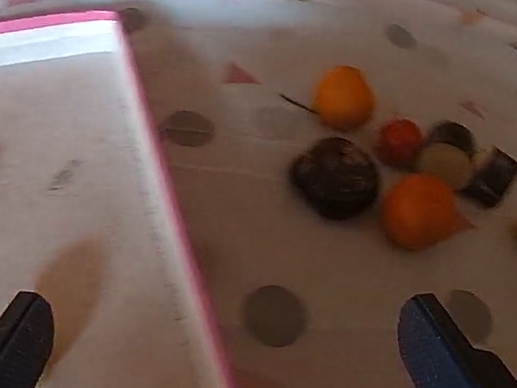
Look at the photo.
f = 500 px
Input: How far is the small orange fruit at x=344, y=101 from me, looking through this camera? Reply in plain English.
Output: Its depth is about 293 mm.
Input: gripper aperture needed for the small orange fruit at x=344, y=101? Reply in plain English.
Output: Something like 36 mm.
